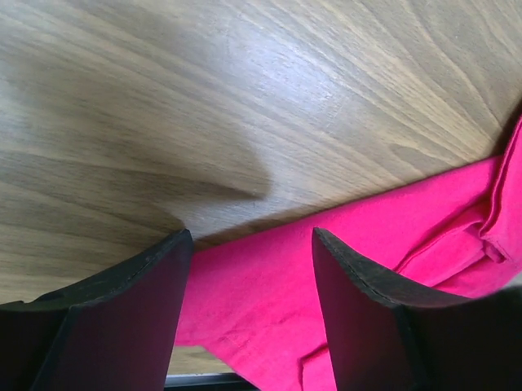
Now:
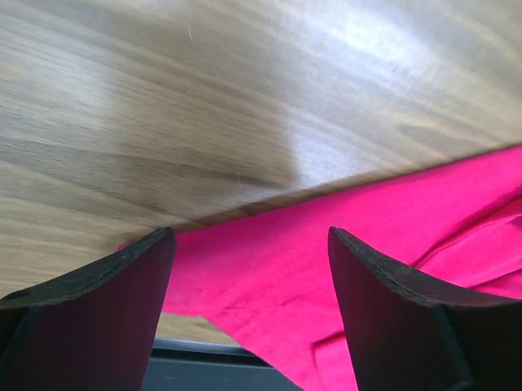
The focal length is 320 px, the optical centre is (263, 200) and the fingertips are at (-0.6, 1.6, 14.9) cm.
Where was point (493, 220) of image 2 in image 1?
[453, 228]
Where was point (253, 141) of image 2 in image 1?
[271, 157]
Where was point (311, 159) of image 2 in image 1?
[320, 175]
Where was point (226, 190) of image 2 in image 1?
[240, 207]
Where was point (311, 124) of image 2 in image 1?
[323, 142]
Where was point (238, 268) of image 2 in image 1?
[245, 288]
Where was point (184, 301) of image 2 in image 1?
[190, 329]
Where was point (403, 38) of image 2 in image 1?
[401, 69]
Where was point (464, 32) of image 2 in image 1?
[443, 69]
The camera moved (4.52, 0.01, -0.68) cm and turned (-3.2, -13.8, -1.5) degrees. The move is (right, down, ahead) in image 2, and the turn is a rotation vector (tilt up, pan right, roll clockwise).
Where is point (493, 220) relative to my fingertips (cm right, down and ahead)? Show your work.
In image 1: (453, 228)
Lens distortion: small
Without the rotation = (453, 228) rotated by (3.2, 13.8, 1.5) degrees = (575, 221)
Parallax in x = 575 − 493 = 82 px
Pixels from centre = 575 − 263 = 312 px
Depth = (focal length × move right − pixels from centre × move ahead) / parallax = (320 × 4.52 − 312 × (-0.68)) / 82 = (1446.4 − (-212.16)) / 82 = 1658.56 / 82 = 20.2 cm
Right of the camera ≈ 14.7 cm
Down from the camera ≈ 1.3 cm
Offset = (right, down, depth) − fingertips = (14.7, 1.3, 20.2) − (-0.6, 1.6, 14.9) = (15.3, -0.3, 5.3) cm
Between the fingers? no
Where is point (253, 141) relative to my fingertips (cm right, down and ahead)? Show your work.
In image 1: (271, 157)
Lens distortion: small
Without the rotation = (271, 157) rotated by (3.2, 13.8, 1.5) degrees = (352, 138)
Parallax in x = 352 − 253 = 99 px
Pixels from centre = 352 − 263 = 89 px
Depth = (focal length × move right − pixels from centre × move ahead) / parallax = (320 × 4.52 − 89 × (-0.68)) / 99 = (1446.4 − (-60.52)) / 99 = 1506.92 / 99 = 15.2 cm
Right of the camera = (x − centre x) × depth / focal length = (253 − 263) × 15.2 / 320 = -0.5 cm
Down from the camera = (y − centre y) × depth / focal length = (141 − 200) × 15.2 / 320 = -2.8 cm
Offset = (right, down, depth) − fingertips = (-0.5, -2.8, 15.2) − (-0.6, 1.6, 14.9) = (0.1, -4.4, 0.3) cm
Between the fingers? no
